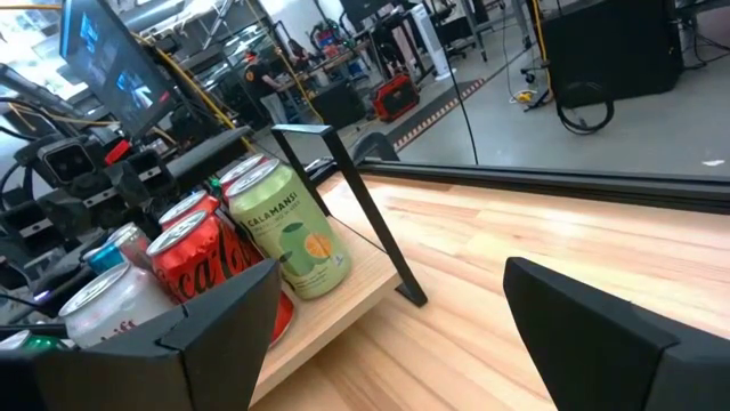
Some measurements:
What is the depth value of point column 550, row 30? I need it in cm. Digits only.
204

What's the z-distance of point column 605, row 146 from the camera? I need it in cm. Digits only.
182

Of point column 186, row 387 and point column 665, row 65, which sits deeper in the scene?
point column 665, row 65

Give an estimate of the distance between point column 186, row 387 and point column 665, row 65. I need it in cm. Digits only.
252

Where along the depth axis is point column 57, row 166, counting from the camera? I need it in cm. Digits only.
48

